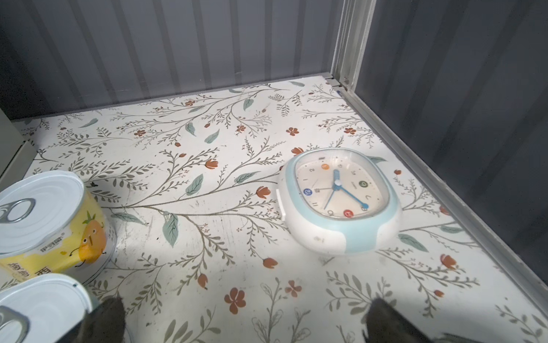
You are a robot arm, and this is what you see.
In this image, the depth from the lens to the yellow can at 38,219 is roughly 16.0 centimetres.
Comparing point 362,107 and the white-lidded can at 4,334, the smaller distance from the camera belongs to the white-lidded can at 4,334.
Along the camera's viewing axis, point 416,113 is 36.9 centimetres out.
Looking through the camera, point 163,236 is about 22.3 centimetres away.
